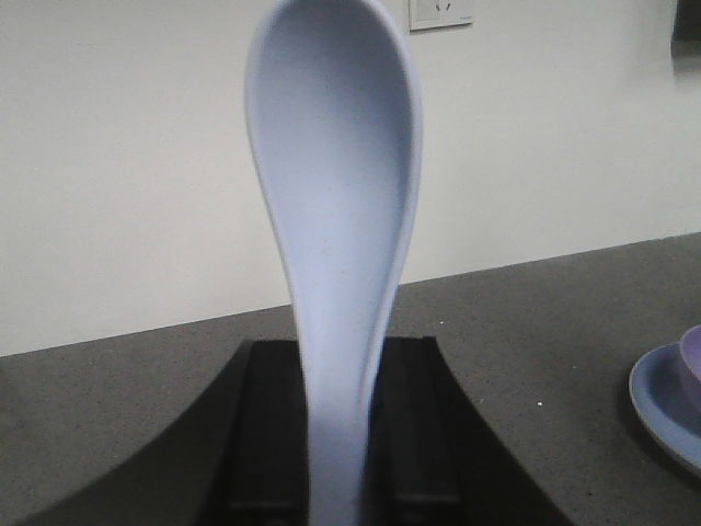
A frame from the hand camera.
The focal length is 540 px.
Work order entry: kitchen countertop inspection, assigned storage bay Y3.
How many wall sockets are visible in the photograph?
One
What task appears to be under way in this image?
Picking up or moving a spoon
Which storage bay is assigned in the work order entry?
The assigned storage bay is Y3.
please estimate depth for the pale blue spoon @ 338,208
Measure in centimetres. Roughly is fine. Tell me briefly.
It's 12 cm away.
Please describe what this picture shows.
A pale spoon is held upright between black gripper fingers above a dark speckled surface, with a white wall and socket behind it and a blue plate holding a purple item partly visible at the right.
